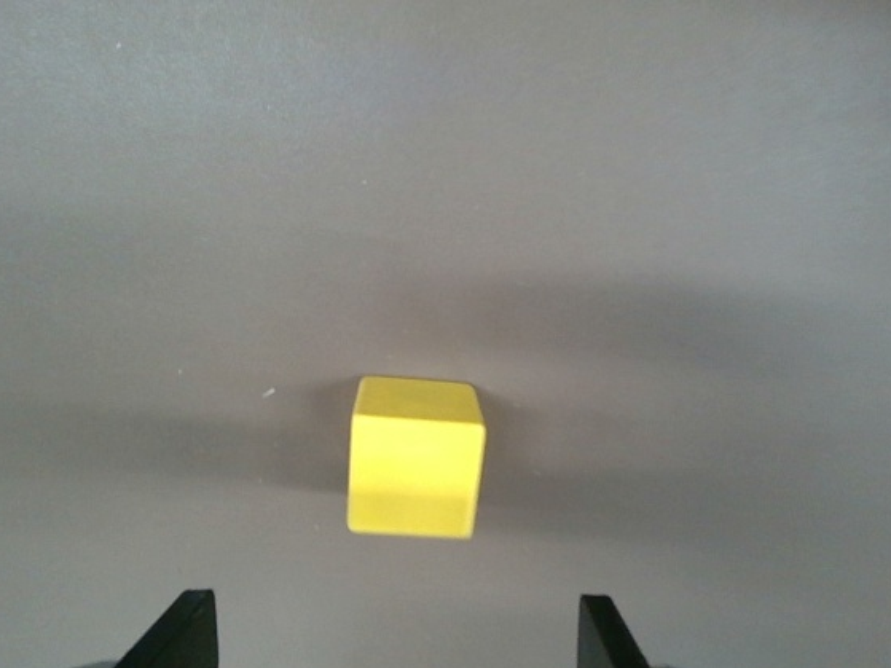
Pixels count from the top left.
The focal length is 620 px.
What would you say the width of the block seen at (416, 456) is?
The block seen at (416, 456) is approximately 2.0 inches in width.
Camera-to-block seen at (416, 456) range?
The distance between the camera and the block seen at (416, 456) comes out to 9.0 inches.
